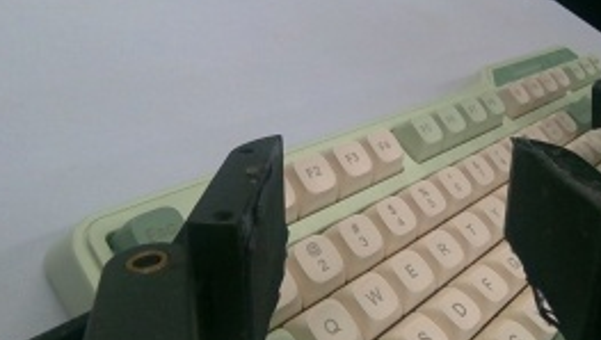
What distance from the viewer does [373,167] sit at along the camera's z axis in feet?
0.623

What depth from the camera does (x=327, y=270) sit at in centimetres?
15.0

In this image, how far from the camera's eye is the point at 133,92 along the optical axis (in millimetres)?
232

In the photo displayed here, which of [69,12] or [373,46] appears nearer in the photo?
[69,12]

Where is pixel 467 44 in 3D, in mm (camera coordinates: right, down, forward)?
(132, -100, 382)

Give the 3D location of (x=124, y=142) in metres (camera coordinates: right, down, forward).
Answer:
(-0.071, -0.011, 0.210)

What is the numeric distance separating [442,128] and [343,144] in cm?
5.9

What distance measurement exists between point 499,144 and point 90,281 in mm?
177

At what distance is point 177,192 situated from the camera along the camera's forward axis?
0.524 ft

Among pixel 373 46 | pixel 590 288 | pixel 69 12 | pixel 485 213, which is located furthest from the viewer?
pixel 373 46

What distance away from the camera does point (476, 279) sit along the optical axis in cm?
16.8

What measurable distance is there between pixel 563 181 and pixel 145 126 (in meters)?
0.179

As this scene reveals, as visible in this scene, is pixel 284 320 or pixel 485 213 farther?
pixel 485 213

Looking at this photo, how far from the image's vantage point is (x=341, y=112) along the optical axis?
0.879 ft

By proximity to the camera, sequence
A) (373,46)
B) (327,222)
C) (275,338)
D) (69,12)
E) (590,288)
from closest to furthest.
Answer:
1. (590,288)
2. (275,338)
3. (327,222)
4. (69,12)
5. (373,46)

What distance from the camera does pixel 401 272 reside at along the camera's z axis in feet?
0.523

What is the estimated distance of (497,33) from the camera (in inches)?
16.41

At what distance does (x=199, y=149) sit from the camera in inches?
8.64

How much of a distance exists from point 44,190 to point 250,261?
0.135 m

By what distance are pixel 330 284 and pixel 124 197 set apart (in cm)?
8.8

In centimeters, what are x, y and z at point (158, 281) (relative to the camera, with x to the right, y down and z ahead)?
(-1.9, 1.5, 6.8)

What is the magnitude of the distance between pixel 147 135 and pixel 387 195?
0.104 meters
